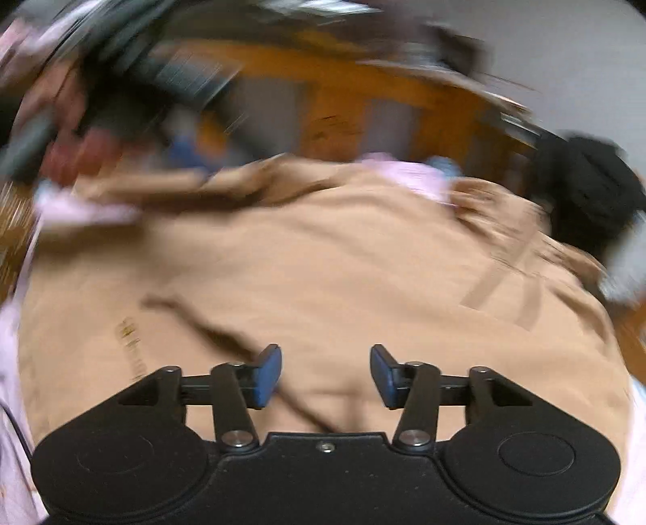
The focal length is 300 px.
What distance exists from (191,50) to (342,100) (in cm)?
29.6

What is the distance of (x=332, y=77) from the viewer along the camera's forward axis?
1.512 ft

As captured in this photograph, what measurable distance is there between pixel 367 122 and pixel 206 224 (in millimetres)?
409

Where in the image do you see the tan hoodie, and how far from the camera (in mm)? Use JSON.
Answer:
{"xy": [323, 263], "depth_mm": 312}

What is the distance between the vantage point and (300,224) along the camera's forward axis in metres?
0.345

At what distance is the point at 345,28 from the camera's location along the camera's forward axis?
1.154ft

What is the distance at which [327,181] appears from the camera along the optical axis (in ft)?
1.363

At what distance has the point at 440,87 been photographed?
20.99 inches

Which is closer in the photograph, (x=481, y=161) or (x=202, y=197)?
(x=202, y=197)

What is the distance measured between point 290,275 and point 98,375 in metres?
0.197

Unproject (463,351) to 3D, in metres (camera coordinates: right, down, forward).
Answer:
(0.123, 0.065, 0.251)

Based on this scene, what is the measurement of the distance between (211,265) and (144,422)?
0.770 feet

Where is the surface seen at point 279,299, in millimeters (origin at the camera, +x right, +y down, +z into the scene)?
(-45, 18, 270)

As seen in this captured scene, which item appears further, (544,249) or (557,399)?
(544,249)

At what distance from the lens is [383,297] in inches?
11.81

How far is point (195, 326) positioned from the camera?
22.6cm

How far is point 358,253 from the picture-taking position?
0.338m

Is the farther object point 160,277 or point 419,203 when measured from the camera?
point 419,203
